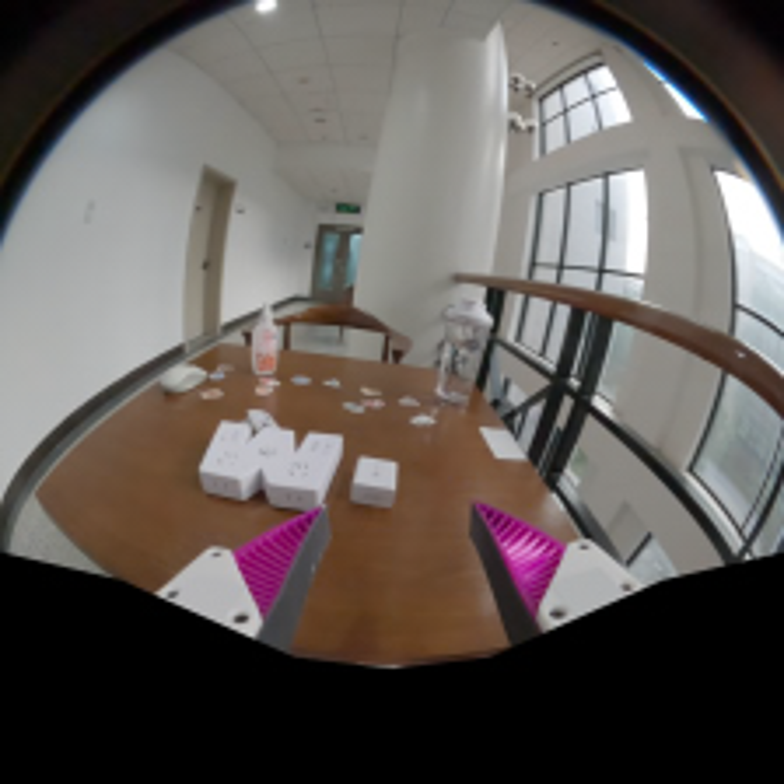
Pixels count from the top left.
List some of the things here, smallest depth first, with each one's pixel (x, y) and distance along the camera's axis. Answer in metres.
small white box: [295, 484]; 0.273 m
small white box: [236, 463]; 0.281 m
small white box: [376, 481]; 0.308 m
small paper piece: [502, 442]; 0.484 m
clear plastic bottle: [467, 323]; 0.527 m
clear plastic bottle: [264, 334]; 0.557 m
brown wooden chair: [344, 316]; 1.275 m

